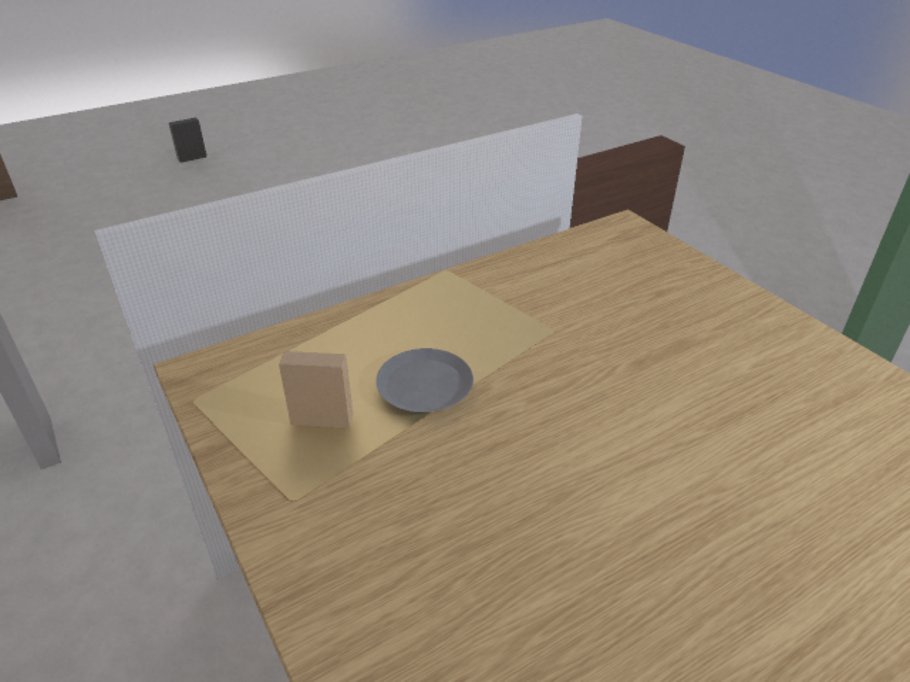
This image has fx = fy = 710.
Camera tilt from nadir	52 deg
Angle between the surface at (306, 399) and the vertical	0 deg
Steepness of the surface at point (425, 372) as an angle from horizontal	0 deg
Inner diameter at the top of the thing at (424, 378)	6.2 inches
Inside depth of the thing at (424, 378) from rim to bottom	0.5 inches
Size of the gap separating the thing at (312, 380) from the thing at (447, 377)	2.0 inches
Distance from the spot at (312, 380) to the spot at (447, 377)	9.7 inches
